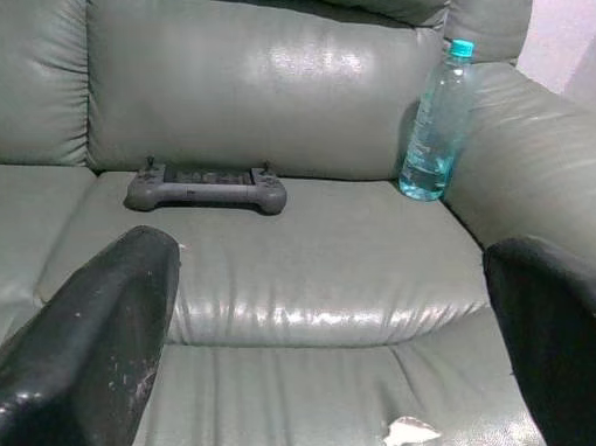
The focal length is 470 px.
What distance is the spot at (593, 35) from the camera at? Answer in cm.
106.0 cm
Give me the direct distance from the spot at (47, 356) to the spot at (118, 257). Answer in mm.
24 mm
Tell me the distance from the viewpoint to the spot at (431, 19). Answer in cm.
76.3 cm
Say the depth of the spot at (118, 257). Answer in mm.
78 mm
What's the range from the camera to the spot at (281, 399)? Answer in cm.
42.7 cm
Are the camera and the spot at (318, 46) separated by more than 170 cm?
nope
